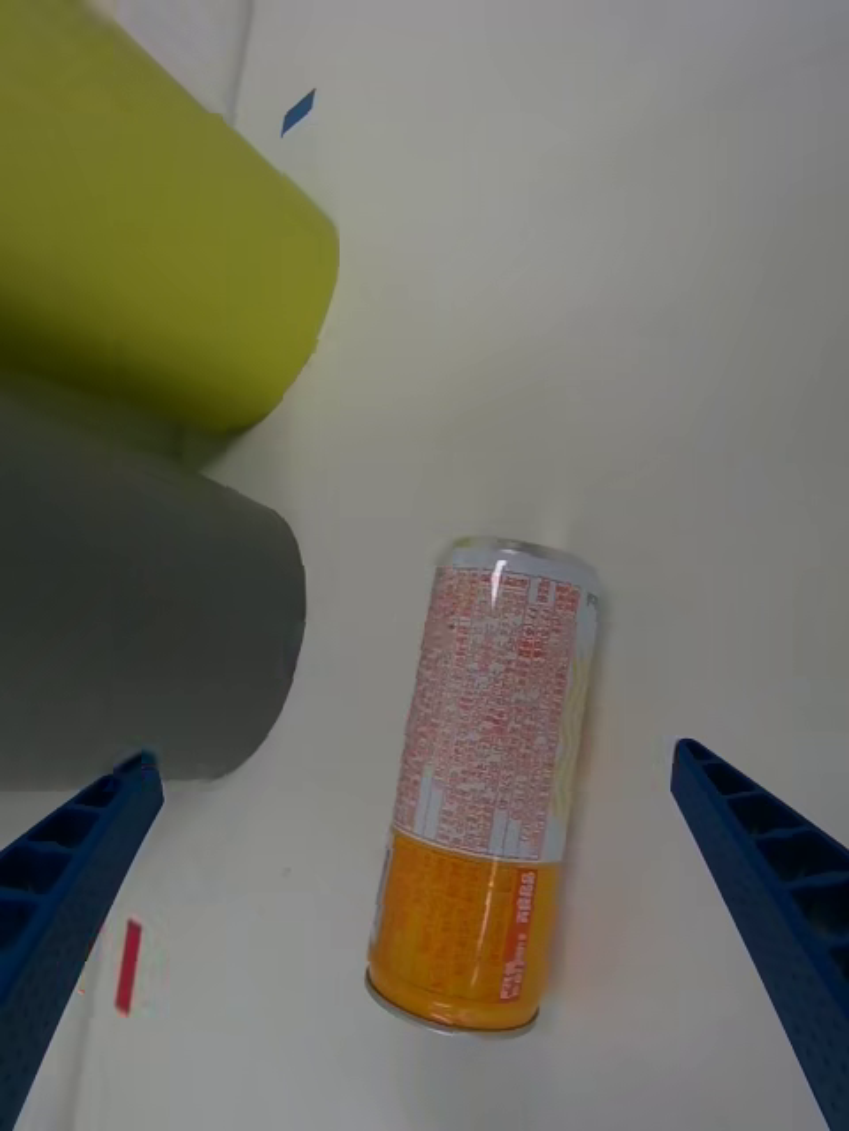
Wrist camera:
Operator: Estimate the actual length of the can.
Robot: Maybe 130 millimetres.
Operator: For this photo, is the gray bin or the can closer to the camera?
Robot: Should be the can.
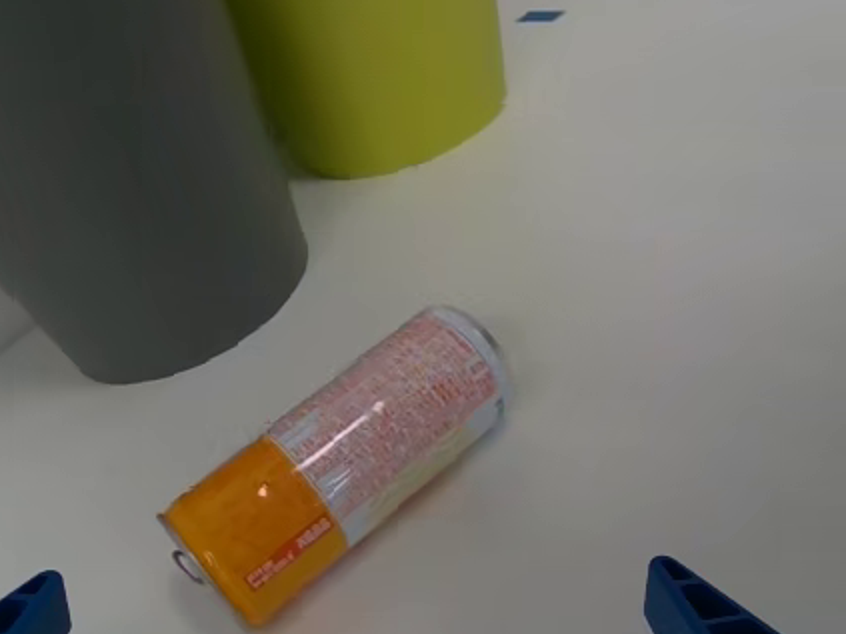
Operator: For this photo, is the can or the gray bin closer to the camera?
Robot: Should be the can.
